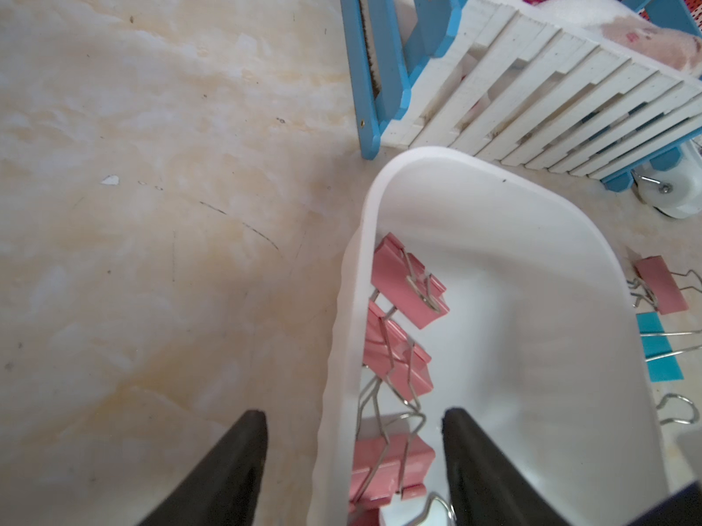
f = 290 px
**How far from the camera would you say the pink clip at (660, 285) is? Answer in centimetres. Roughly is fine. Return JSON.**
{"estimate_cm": 28}

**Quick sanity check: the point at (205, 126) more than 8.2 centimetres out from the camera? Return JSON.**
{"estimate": true}

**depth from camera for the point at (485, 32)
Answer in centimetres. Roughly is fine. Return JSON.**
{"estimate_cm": 15}

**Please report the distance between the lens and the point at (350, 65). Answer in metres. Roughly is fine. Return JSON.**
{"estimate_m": 0.23}

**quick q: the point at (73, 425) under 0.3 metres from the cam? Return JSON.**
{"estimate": true}

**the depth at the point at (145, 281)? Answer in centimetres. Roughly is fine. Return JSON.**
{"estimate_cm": 14}

